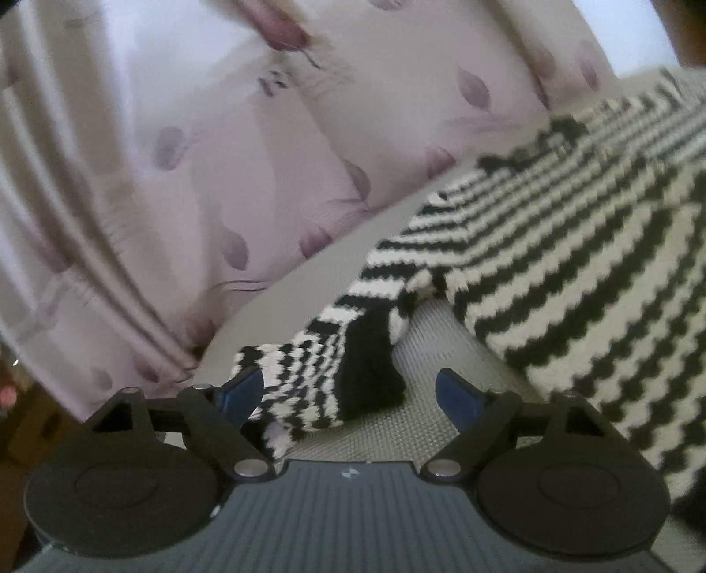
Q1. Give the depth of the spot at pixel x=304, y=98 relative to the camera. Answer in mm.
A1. About 436 millimeters

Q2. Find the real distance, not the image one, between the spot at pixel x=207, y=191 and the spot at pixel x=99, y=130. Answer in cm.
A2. About 24.5 centimeters

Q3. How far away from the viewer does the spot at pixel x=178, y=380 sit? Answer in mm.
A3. About 614 millimeters

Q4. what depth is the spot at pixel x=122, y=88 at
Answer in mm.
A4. About 392 millimeters

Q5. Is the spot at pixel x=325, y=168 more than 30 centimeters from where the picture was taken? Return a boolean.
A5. True

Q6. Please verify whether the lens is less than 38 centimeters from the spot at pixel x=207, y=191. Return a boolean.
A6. False

